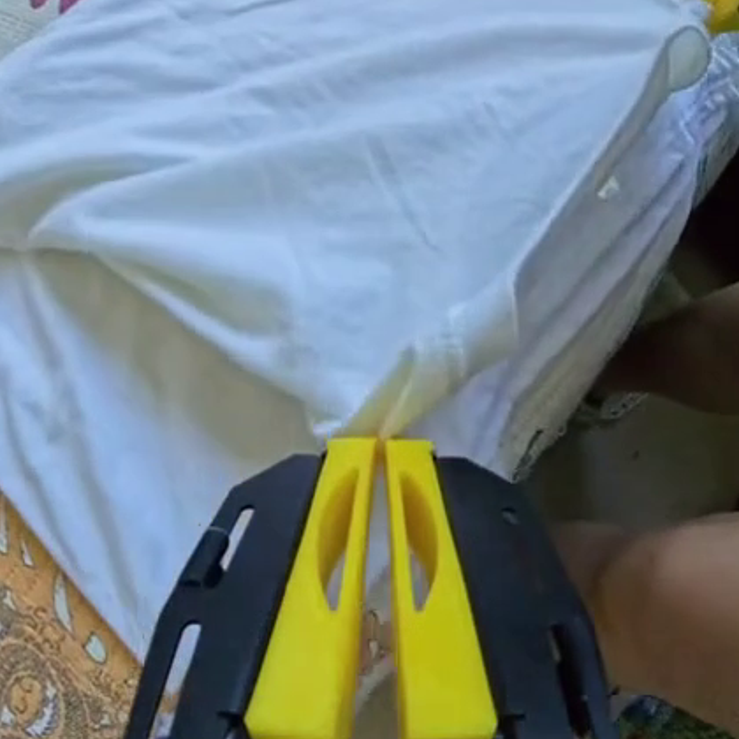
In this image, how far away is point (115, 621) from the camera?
6.70 inches

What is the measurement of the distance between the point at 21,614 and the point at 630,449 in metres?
0.821

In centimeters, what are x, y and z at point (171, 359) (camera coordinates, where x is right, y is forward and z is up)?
(-8.3, 19.8, 0.5)

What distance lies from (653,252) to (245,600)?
11.35 inches

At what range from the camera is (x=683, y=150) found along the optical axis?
253 mm

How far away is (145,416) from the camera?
0.193 meters

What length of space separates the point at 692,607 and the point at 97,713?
1.101 ft

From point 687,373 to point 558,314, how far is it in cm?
32.9

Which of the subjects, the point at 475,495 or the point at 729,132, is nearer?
the point at 475,495

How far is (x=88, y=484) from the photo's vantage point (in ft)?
0.598

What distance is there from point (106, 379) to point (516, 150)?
215 millimetres

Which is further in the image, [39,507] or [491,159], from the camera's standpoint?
[491,159]

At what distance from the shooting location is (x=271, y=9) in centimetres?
23.2

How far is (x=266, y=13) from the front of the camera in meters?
0.231

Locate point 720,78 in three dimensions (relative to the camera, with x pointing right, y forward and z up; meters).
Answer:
(0.253, 0.275, 0.223)

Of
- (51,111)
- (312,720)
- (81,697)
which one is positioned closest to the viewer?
(312,720)

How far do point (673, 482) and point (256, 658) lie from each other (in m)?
0.877

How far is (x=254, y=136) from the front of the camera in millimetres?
210

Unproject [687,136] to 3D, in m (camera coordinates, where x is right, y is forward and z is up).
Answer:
(0.197, 0.256, 0.152)

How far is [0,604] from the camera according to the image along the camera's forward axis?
0.572ft

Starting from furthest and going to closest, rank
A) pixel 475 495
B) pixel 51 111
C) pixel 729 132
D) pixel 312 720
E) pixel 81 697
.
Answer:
pixel 729 132 → pixel 51 111 → pixel 81 697 → pixel 475 495 → pixel 312 720

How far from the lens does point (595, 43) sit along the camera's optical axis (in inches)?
9.82

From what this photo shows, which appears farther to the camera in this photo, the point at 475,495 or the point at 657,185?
the point at 657,185
